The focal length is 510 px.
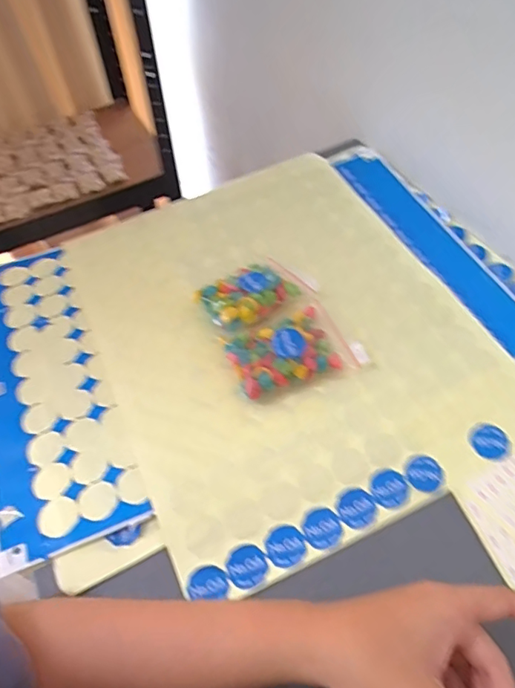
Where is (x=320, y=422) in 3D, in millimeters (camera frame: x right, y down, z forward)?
(52, 64, 413)

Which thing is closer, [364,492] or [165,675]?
[165,675]

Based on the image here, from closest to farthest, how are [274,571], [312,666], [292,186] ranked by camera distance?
[312,666], [274,571], [292,186]

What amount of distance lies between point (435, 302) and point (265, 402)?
19.4 centimetres

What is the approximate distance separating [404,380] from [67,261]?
367 millimetres

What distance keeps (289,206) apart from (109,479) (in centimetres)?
34.5

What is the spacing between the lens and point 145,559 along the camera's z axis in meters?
0.360

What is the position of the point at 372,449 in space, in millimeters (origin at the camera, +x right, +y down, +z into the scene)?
(91, 83, 397)

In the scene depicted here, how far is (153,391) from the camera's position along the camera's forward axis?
434 millimetres

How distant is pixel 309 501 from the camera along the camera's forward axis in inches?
14.87

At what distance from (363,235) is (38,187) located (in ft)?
2.331

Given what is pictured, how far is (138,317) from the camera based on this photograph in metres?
0.482

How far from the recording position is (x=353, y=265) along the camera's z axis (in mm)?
509

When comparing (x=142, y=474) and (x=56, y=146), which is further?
(x=56, y=146)

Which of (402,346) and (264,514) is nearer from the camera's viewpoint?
(264,514)

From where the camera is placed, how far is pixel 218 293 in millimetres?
463

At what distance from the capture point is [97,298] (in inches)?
19.76

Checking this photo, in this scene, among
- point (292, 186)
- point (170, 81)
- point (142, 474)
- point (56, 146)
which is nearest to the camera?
point (142, 474)

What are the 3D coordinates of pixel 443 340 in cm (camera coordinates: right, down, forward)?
(16.7, -0.3, 45.5)

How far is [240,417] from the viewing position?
1.377ft

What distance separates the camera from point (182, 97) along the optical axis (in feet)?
4.277

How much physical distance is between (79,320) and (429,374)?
32.8 centimetres

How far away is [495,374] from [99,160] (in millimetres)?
869
